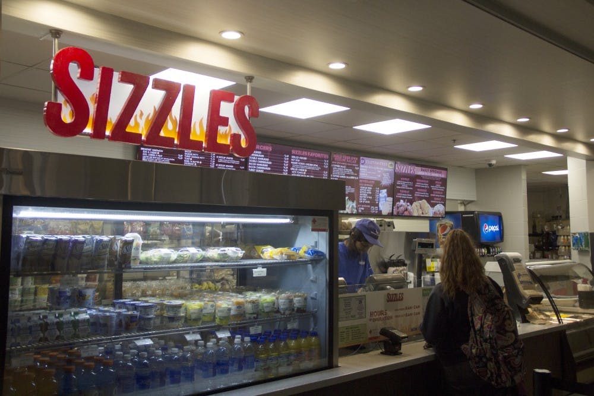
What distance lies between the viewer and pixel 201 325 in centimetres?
270

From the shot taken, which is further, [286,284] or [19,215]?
[286,284]

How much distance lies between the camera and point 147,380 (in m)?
2.43

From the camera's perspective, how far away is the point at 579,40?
360 centimetres

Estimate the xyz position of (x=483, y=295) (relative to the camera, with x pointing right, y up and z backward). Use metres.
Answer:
(1.06, -0.56, -3.02)

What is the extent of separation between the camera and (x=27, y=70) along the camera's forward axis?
4.18 m

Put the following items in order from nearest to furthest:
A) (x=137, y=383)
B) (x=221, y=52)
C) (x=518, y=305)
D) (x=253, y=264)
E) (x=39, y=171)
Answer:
(x=39, y=171)
(x=137, y=383)
(x=253, y=264)
(x=221, y=52)
(x=518, y=305)

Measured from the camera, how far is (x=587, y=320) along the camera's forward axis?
4.78 m

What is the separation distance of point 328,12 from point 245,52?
987mm

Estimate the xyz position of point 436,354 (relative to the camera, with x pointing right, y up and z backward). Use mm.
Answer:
(866, -972, -3297)

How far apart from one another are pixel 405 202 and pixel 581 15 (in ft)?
16.7

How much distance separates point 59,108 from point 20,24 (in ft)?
1.72

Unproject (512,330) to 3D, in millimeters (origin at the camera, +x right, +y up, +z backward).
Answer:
(1231, -755, -3021)

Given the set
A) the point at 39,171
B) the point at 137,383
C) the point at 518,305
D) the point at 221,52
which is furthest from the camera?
the point at 518,305

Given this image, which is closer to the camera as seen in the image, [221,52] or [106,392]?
[106,392]

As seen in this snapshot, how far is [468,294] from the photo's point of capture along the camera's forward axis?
10.0ft

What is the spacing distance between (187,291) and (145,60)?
1660 millimetres

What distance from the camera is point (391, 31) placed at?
11.0 feet

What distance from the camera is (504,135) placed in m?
6.32

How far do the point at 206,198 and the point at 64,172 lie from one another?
63cm

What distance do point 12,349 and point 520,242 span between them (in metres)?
8.75

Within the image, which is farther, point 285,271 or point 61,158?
point 285,271

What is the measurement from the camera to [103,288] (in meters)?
2.53
